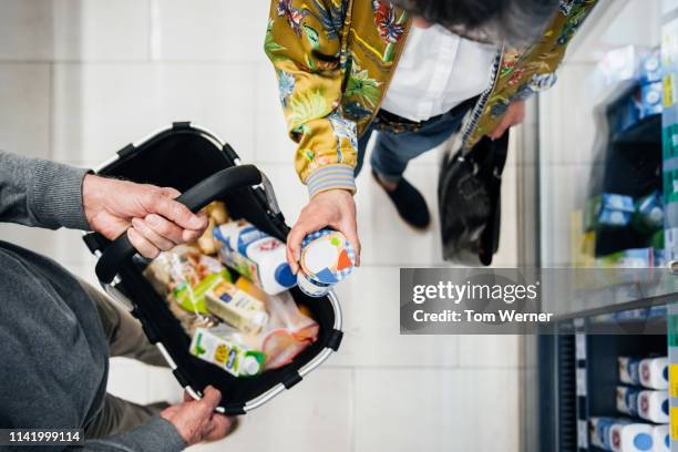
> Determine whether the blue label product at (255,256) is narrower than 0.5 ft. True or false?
True.
